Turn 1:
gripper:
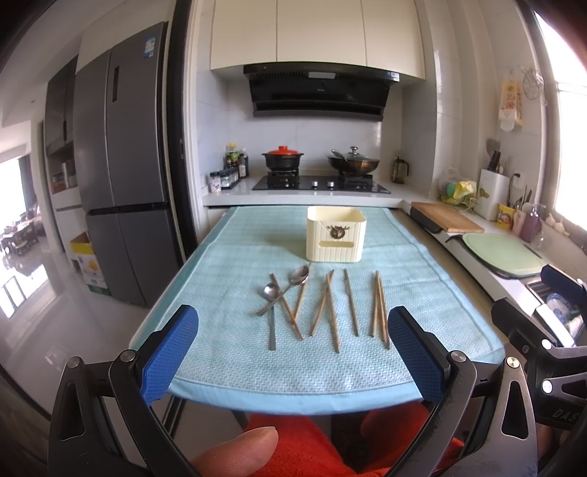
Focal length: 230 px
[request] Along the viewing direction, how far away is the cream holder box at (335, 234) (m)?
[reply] 0.601
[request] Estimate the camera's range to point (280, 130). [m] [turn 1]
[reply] 1.466
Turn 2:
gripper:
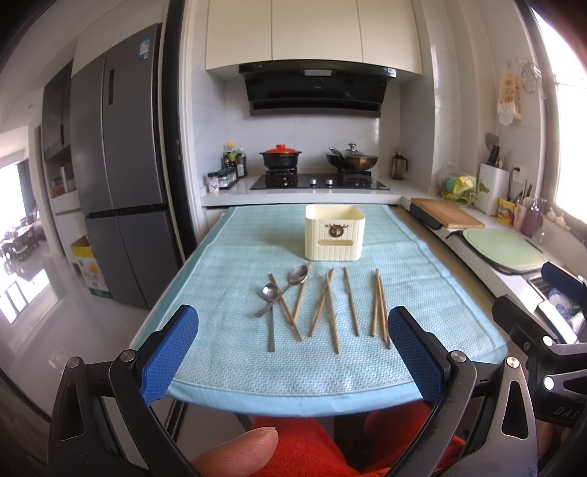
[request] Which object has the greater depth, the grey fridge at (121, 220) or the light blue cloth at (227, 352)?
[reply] grey fridge
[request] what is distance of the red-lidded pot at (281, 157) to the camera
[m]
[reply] 1.221
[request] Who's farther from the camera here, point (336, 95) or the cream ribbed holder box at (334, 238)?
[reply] point (336, 95)
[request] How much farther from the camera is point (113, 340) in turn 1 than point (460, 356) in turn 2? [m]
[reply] 1.041
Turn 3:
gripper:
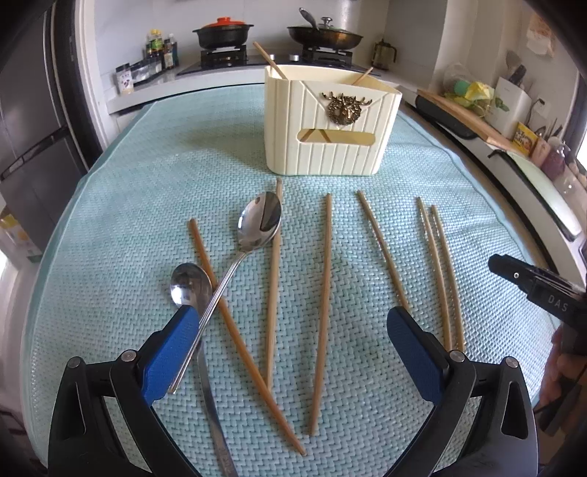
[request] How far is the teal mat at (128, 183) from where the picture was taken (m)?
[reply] 0.268
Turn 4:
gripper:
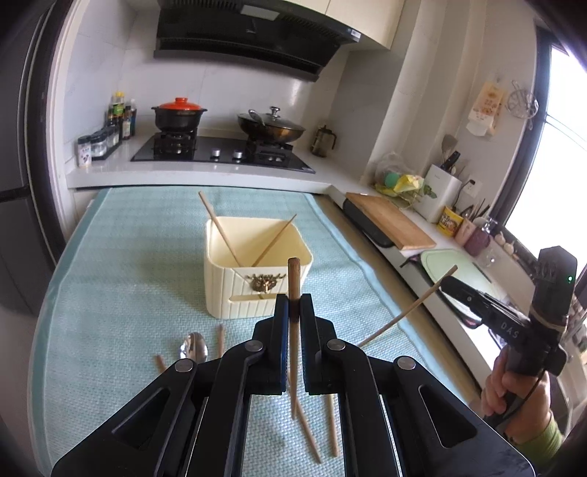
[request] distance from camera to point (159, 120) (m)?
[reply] 0.716
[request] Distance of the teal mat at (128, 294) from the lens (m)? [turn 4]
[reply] 0.328
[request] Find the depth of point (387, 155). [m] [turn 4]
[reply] 0.980
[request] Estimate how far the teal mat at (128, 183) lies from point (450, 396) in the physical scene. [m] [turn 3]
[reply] 0.394
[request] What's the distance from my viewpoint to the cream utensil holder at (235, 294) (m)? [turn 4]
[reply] 0.327
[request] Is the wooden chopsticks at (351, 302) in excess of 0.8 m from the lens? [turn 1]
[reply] no
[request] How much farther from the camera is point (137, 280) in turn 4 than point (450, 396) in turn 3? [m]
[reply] 0.314
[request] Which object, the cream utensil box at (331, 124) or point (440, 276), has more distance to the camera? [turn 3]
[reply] cream utensil box at (331, 124)
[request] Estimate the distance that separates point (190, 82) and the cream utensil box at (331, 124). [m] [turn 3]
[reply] 0.581
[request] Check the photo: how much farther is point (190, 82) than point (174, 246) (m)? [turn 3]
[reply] 0.306
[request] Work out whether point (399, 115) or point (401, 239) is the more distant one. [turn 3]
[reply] point (399, 115)
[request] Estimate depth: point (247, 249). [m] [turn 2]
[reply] 0.710
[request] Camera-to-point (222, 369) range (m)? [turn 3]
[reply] 0.143
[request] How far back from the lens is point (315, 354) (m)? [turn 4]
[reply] 0.074
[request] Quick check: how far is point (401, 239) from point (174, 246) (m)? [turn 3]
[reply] 0.241
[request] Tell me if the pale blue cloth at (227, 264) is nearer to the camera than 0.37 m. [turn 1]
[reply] no
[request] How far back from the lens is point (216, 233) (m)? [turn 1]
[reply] 0.831
